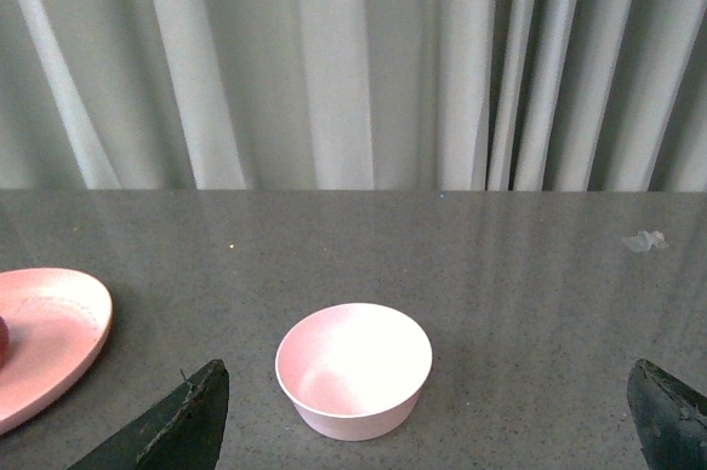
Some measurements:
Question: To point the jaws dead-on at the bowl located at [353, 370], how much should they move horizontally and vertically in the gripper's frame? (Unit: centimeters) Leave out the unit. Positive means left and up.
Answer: 3.9, -21.8

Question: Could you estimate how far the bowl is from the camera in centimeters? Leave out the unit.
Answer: 41.8

